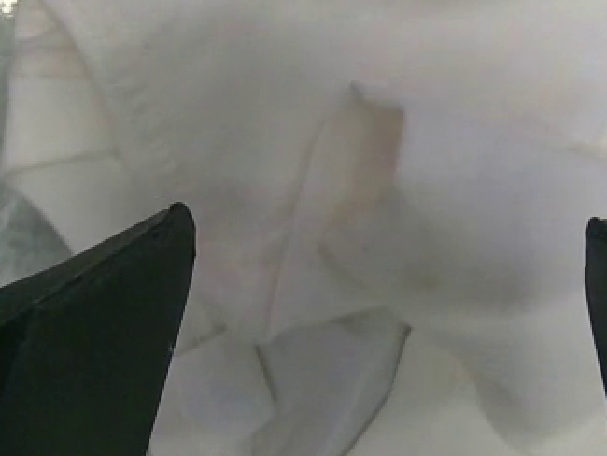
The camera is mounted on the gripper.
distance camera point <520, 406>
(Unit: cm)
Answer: Approx. 21 cm
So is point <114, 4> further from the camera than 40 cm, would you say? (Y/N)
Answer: N
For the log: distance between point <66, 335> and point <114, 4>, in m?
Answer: Approx. 0.10 m
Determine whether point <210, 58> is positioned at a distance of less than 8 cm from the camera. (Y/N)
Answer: N
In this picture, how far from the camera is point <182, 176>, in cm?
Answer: Approx. 21 cm
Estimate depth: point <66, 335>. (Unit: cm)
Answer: Approx. 11 cm
